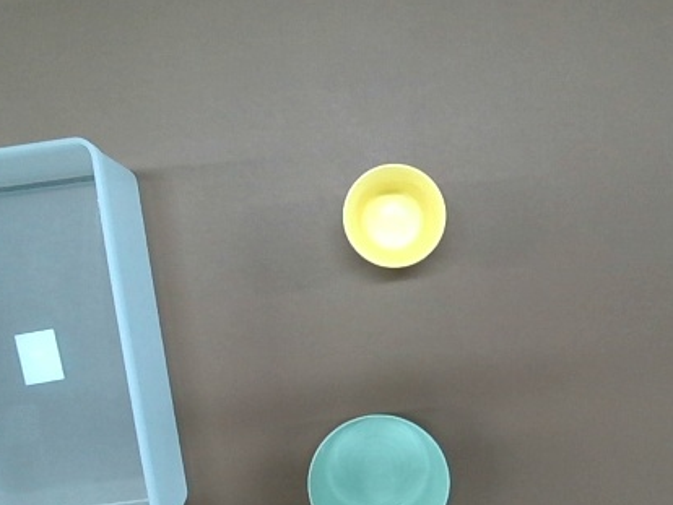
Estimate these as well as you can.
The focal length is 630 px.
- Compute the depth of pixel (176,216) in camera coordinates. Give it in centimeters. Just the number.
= 55.7
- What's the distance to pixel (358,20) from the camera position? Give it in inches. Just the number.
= 21.4
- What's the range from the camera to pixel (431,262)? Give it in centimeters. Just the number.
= 54.9
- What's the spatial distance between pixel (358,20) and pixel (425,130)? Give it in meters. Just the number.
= 0.106
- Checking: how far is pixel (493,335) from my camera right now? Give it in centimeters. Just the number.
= 55.0
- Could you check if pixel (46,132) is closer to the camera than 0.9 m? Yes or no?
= Yes.
